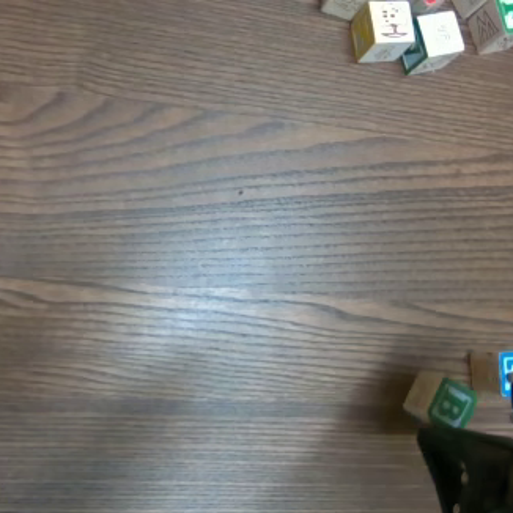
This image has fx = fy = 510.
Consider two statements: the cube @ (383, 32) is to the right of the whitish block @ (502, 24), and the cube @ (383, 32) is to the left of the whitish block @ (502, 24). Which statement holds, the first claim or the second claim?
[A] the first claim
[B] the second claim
B
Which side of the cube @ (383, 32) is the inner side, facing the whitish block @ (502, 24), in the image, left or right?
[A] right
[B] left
A
